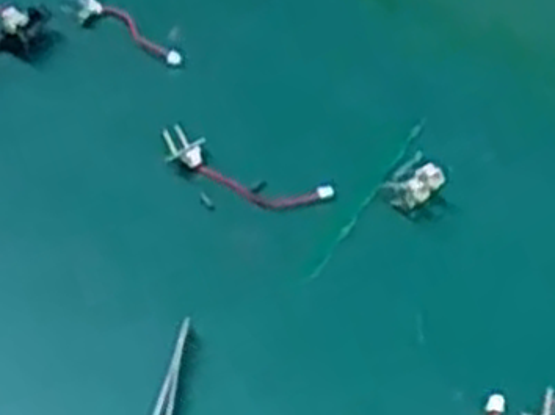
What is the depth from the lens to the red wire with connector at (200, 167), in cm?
39.9
